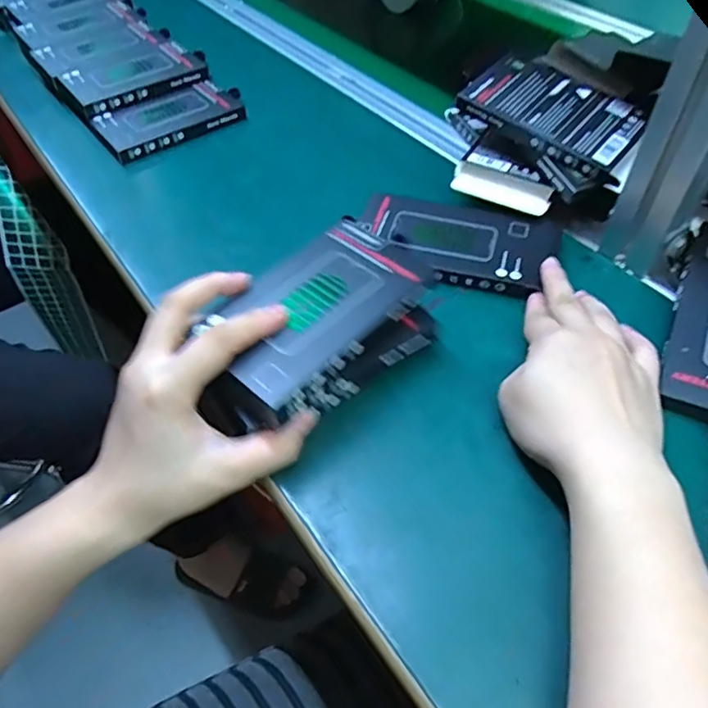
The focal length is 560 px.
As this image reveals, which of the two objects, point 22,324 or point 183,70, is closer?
point 183,70

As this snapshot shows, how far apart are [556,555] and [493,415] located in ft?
0.284

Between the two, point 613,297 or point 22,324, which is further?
point 22,324

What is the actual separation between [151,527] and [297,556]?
2.263 feet

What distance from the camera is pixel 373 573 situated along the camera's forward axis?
28.3 cm

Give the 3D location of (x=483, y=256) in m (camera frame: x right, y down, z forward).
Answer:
(0.093, -0.070, 0.404)

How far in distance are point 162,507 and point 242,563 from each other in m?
0.688

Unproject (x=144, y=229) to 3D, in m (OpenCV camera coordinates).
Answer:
(-0.178, -0.106, 0.477)

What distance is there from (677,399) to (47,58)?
0.689 meters

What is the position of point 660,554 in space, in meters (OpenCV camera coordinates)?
(0.123, 0.081, 0.226)

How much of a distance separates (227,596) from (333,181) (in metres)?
0.705

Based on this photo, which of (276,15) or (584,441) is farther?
(276,15)

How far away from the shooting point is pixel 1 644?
0.978 feet

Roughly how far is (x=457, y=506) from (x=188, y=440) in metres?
0.148

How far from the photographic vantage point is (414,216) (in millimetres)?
443

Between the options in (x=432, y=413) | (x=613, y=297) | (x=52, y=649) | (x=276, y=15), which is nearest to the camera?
(x=432, y=413)

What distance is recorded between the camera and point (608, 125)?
0.421m

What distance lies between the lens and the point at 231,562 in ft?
3.040

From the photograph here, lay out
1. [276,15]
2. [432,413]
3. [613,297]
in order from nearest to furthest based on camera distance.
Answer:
[432,413], [613,297], [276,15]

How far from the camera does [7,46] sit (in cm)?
72.8

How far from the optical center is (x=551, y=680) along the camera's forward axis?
0.251 meters

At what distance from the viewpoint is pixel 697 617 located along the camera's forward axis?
0.688 ft

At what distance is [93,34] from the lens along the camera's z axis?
2.090 feet
